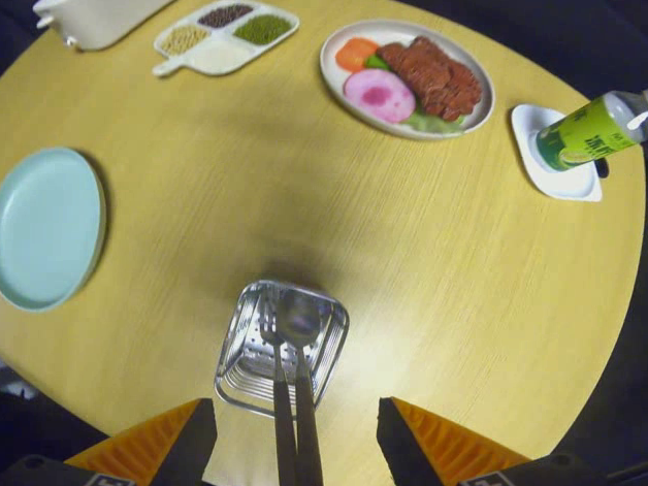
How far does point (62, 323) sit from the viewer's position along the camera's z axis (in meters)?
0.290

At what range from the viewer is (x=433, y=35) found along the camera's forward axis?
0.341 meters

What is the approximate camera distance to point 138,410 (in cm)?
26.6

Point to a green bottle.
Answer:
[598, 127]

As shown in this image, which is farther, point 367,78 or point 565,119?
point 367,78

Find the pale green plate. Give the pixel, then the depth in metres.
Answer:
(44,228), 0.306 metres

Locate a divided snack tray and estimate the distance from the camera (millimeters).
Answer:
(225,35), 351 millimeters

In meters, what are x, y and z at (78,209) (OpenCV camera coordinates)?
(-0.273, -0.051, 0.308)

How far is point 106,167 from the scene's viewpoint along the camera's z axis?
0.326 metres

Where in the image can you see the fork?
(282, 409)

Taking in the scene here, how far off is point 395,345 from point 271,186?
0.683 feet

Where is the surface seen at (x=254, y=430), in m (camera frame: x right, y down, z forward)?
(-0.064, 0.201, 0.267)

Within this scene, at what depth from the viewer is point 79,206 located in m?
0.309

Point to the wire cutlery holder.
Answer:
[282,347]

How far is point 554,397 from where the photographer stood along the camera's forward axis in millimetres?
285

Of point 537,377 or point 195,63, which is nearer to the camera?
point 537,377

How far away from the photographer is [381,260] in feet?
1.010

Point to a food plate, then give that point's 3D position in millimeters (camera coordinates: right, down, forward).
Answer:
(408, 78), at (93, -207, 322)

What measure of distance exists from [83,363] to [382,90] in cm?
47.4

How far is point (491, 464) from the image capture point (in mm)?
75

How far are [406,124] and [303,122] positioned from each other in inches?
4.20

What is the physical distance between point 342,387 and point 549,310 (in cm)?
24.1
